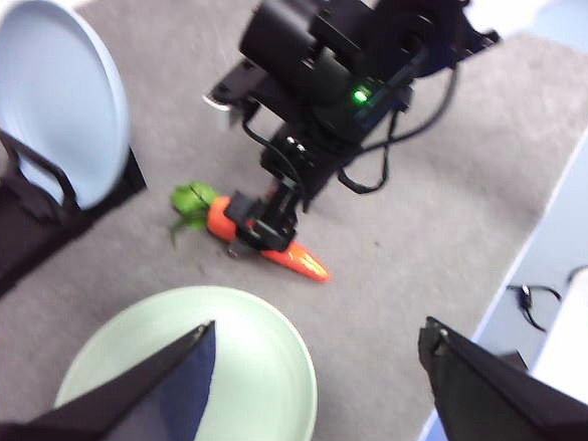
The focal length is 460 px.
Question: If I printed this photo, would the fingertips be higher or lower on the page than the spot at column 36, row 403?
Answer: The fingertips are higher in the photo.

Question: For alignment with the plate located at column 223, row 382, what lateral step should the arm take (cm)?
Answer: Probably 8.1 centimeters left.

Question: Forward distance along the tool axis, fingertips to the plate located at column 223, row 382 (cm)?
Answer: 20.4 centimeters more.

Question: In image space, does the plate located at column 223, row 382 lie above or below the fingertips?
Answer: The plate located at column 223, row 382 appears below the fingertips in the picture.

